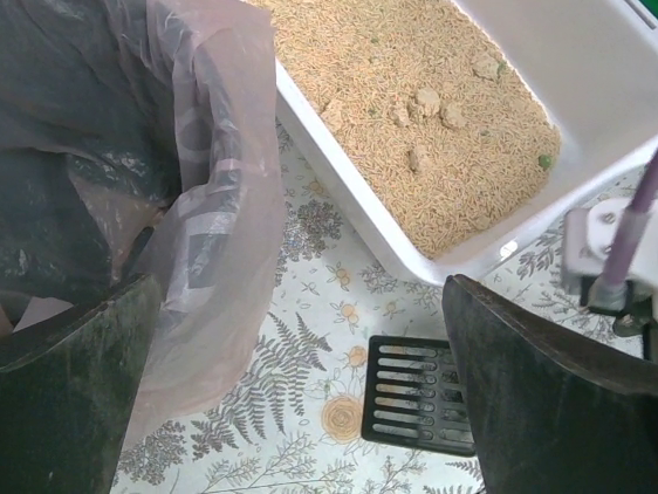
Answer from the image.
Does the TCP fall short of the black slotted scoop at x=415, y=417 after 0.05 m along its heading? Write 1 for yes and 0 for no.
1
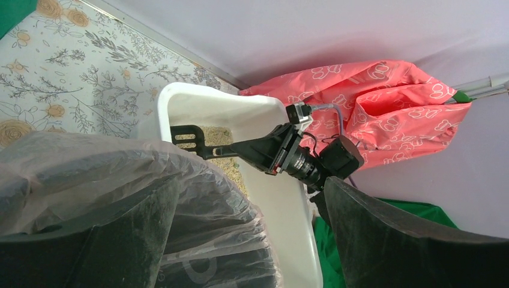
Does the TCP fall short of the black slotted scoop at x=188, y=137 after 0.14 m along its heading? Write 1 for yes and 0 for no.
1
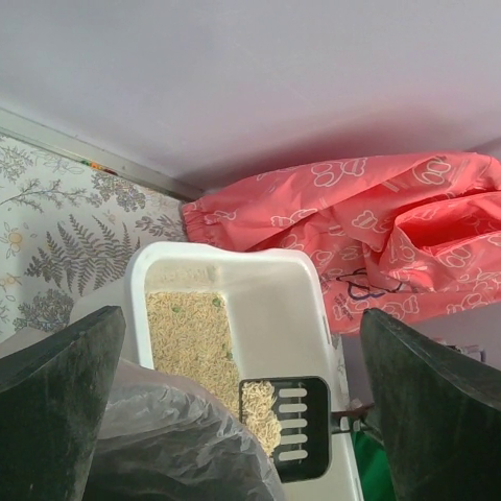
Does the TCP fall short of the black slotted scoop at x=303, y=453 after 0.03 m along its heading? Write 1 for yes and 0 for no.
1
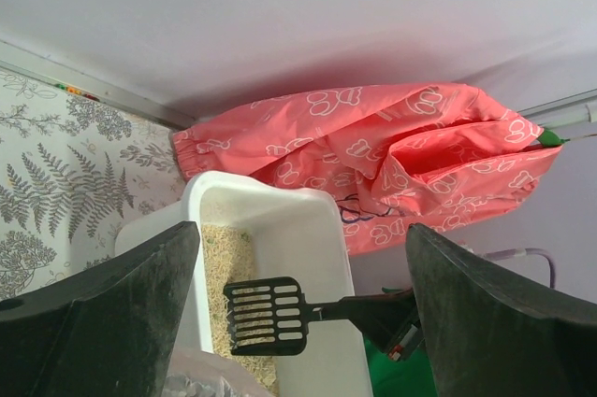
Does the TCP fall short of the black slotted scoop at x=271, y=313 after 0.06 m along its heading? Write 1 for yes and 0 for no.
1
